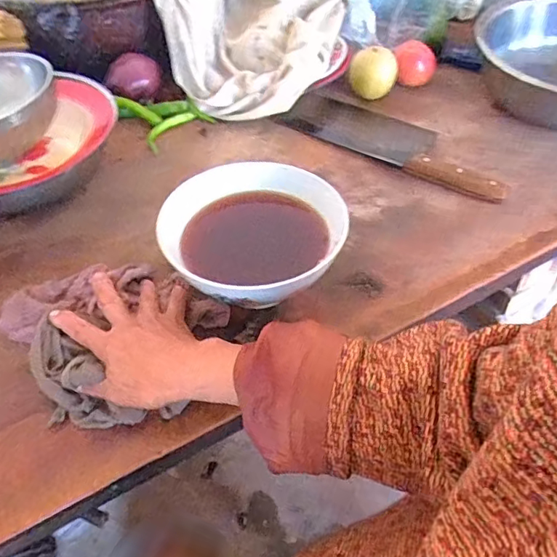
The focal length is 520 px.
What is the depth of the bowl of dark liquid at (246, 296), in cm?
51.2
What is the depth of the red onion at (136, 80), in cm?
72.5
